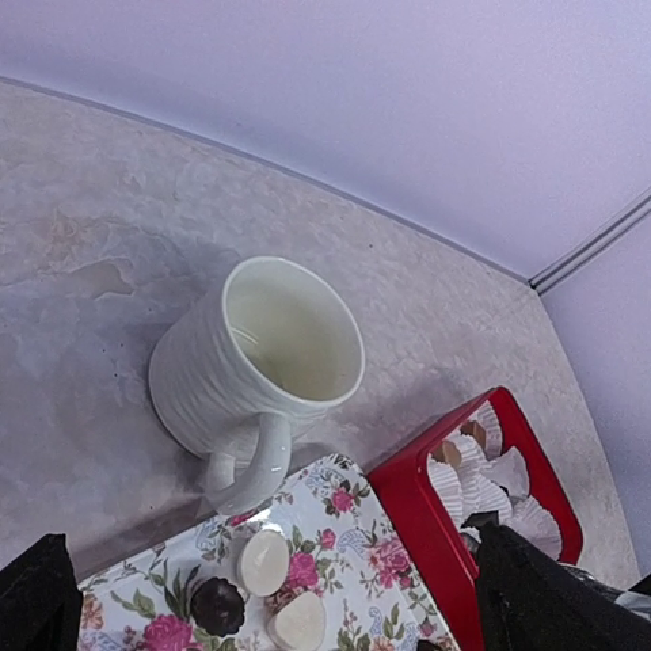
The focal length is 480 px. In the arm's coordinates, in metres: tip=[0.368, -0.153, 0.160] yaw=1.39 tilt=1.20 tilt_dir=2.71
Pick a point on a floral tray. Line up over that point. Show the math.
Floral tray: pixel (347, 552)
Spot straight below the gripper: (105, 601)
Error right in the picture ≈ 0.152 m
Error up in the picture ≈ 0.043 m
Picture right, in the arm's axes = (cos(yaw), sin(yaw)) = (cos(1.39), sin(1.39)) = (0.180, 0.984)
Picture up, in the arm's axes = (-sin(yaw), cos(yaw)) = (-0.984, 0.180)
Move = error right × picture right + error up × picture up = 0.152 × (0.180, 0.984) + 0.043 × (-0.984, 0.180) = (-0.015, 0.157) m
New position = tip + move = (0.368, -0.153) + (-0.015, 0.157) = (0.353, 0.004) m
Length of the move = √((-0.015)² + 0.157²) = 0.158 m
Lined up to begin with (within 0.02 m)? 0.158 ≥ 0.02, so no
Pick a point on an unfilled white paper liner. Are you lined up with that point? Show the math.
Unfilled white paper liner: pixel (507, 471)
Spot straight below the gripper: (105, 601)
Error right in the picture ≈ 0.339 m
Error up in the picture ≈ 0.118 m
Picture right, in the arm's axes = (cos(yaw), sin(yaw)) = (cos(1.39), sin(1.39)) = (0.180, 0.984)
Picture up, in the arm's axes = (-sin(yaw), cos(yaw)) = (-0.984, 0.180)
Move = error right × picture right + error up × picture up = 0.339 × (0.180, 0.984) + 0.118 × (-0.984, 0.180) = (-0.055, 0.355) m
New position = tip + move = (0.368, -0.153) + (-0.055, 0.355) = (0.313, 0.202) m
Length of the move = √((-0.055)² + 0.355²) = 0.359 m
Lined up (within 0.02 m)? 0.359 ≥ 0.02, so no
